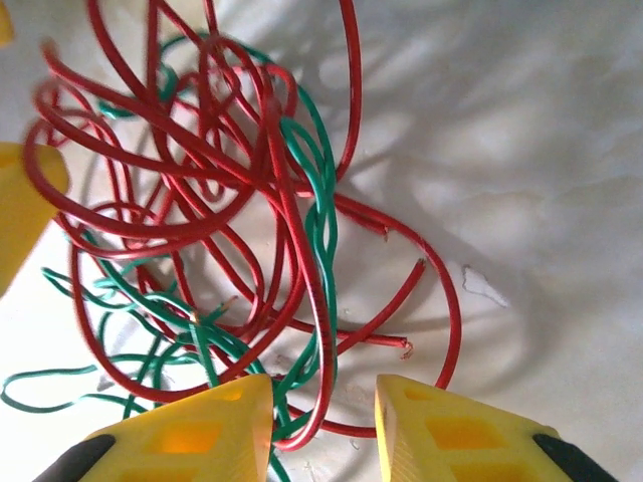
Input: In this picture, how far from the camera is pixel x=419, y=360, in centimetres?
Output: around 13 cm
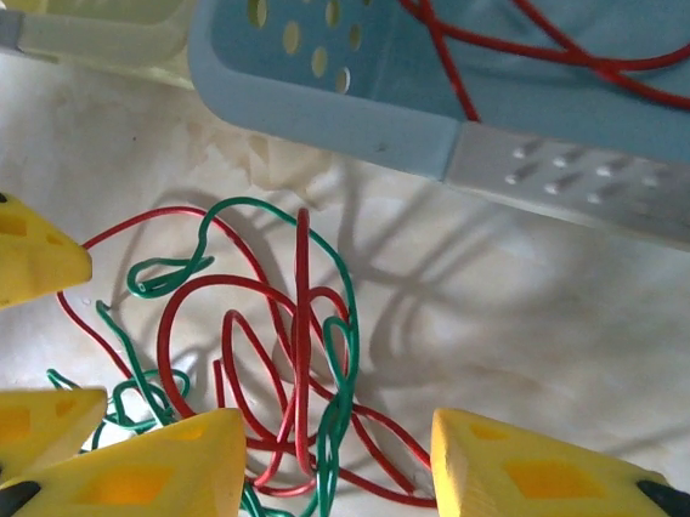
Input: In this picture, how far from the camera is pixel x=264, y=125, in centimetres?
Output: around 10 cm
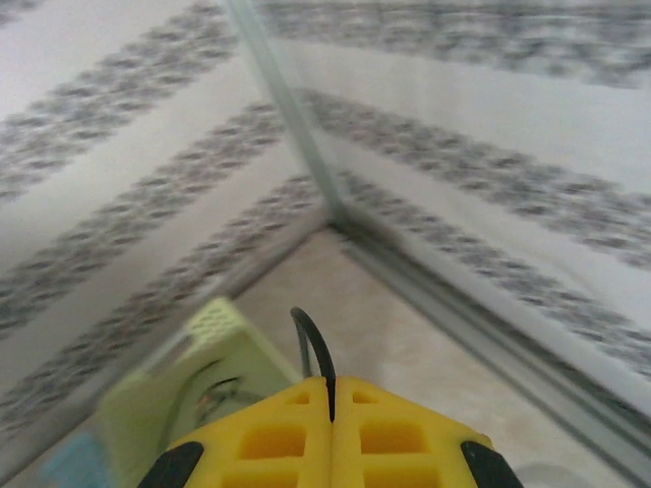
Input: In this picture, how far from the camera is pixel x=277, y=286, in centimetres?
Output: around 64 cm
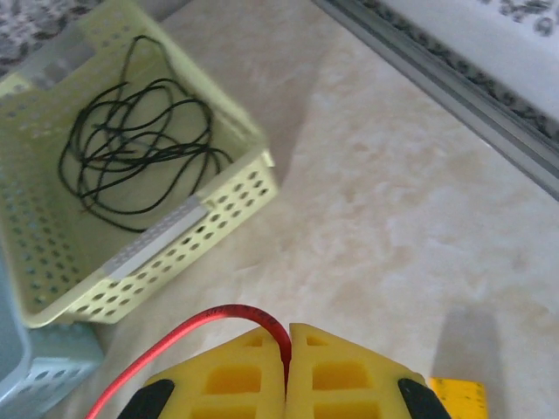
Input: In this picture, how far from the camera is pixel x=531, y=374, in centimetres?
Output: around 21 cm
